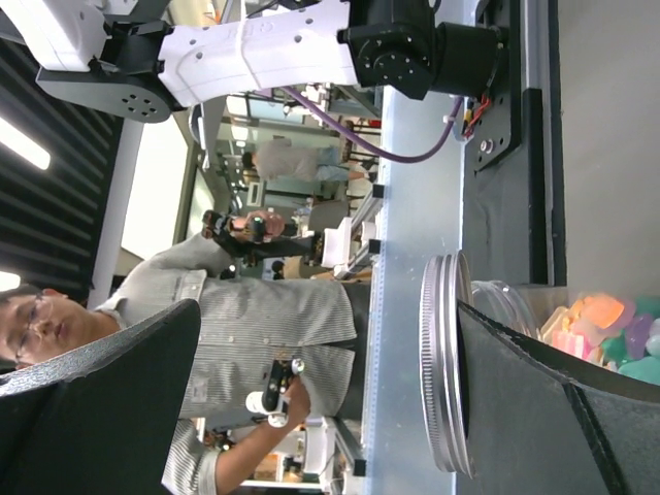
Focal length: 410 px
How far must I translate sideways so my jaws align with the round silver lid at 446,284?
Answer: Right 45 mm.
